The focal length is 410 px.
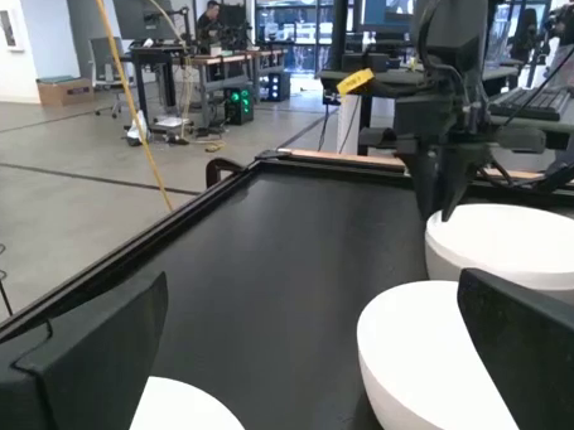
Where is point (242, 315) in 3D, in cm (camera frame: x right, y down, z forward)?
(-4.4, 10.1, 40.5)

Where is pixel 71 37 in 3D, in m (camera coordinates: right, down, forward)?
(-3.029, -2.498, 5.646)

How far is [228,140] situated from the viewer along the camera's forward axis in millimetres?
4288

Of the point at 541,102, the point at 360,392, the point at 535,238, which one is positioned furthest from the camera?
the point at 541,102

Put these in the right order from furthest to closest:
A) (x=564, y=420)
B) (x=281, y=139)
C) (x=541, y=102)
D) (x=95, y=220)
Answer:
(x=281, y=139) > (x=95, y=220) > (x=541, y=102) > (x=564, y=420)

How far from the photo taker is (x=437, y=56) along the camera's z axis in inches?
14.00

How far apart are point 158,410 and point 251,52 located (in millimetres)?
4953

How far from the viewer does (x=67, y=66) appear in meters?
5.706

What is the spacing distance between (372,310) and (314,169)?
0.512 metres

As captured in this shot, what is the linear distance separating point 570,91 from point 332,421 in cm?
142.6

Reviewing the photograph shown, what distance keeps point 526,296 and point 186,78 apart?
4834mm

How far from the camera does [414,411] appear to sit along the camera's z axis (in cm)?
22.4

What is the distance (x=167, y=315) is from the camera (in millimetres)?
405

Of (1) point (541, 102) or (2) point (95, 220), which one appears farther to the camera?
(2) point (95, 220)

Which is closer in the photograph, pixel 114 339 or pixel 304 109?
pixel 114 339

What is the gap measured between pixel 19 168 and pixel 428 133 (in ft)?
13.117

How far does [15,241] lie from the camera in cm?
229.2

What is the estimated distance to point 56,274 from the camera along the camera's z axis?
199.8cm

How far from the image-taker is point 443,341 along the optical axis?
312 millimetres

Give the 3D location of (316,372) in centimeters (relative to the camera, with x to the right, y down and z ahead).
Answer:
(2.4, 13.1, 33.8)

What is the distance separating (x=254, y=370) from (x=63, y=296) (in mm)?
215

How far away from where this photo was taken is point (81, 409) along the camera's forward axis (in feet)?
0.222

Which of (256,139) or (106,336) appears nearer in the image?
(106,336)
